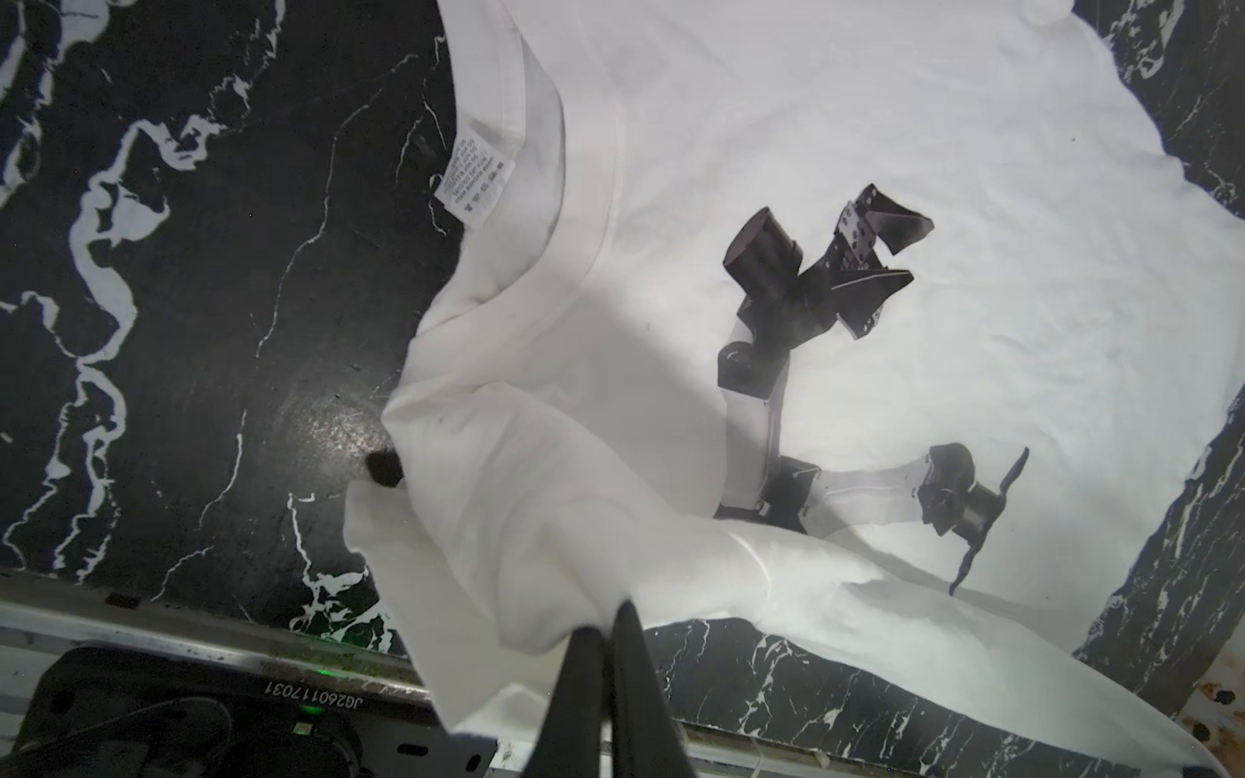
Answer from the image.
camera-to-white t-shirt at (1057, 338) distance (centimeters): 30.2
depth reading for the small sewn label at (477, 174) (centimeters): 18.3
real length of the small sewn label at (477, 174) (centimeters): 3.2
